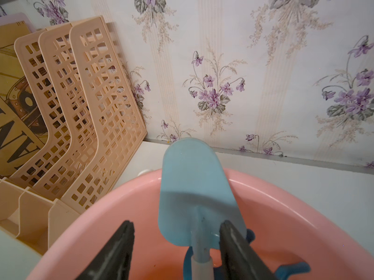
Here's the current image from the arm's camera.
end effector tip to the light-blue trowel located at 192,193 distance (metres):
0.041
